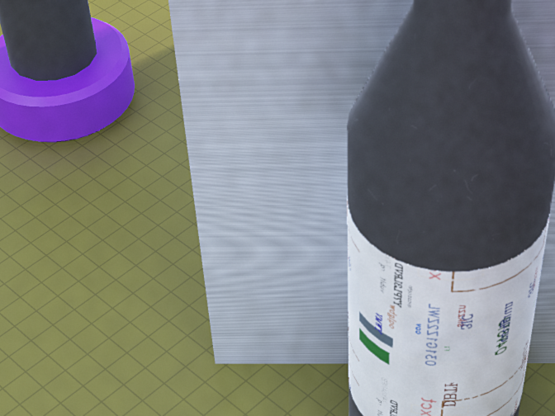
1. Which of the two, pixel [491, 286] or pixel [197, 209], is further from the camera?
pixel [197, 209]
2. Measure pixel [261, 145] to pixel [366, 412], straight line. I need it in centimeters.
12.4 cm
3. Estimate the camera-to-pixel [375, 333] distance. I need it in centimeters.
47.9 cm
